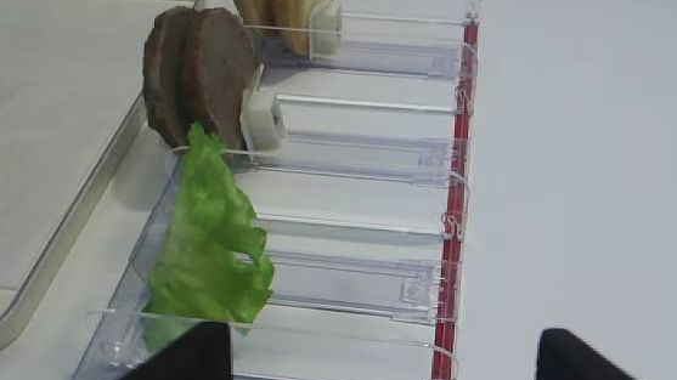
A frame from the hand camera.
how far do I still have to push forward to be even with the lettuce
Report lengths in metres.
0.16 m

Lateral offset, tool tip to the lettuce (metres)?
left 0.09 m

